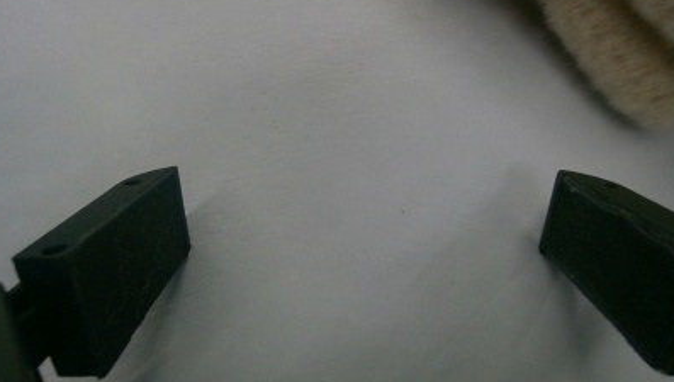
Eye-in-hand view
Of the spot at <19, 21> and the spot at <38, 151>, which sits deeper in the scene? Of the two, the spot at <19, 21> and the spot at <38, 151>, the farther is the spot at <19, 21>.
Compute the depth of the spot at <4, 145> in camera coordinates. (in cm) The range from the camera to the spot at <4, 145> is 11 cm.
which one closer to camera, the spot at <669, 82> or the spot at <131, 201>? In the comparison between the spot at <669, 82> and the spot at <131, 201>, the closer to the camera is the spot at <131, 201>.
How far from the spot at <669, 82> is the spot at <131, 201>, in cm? The estimated distance from the spot at <669, 82> to the spot at <131, 201> is 15 cm.
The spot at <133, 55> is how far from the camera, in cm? The picture puts the spot at <133, 55> at a depth of 13 cm.
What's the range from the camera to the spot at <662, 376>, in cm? From the viewpoint of this photo, the spot at <662, 376> is 8 cm away.
